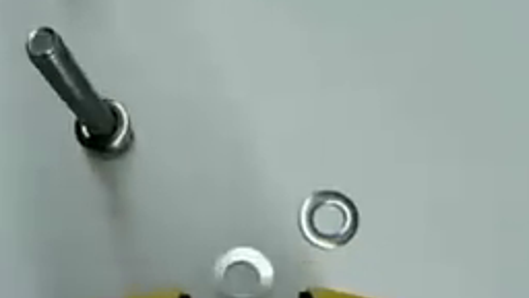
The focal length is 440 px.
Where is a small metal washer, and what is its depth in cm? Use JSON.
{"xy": [242, 265], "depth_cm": 13.5}
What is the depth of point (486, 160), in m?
0.147
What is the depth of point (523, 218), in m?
0.135
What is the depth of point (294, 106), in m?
0.160
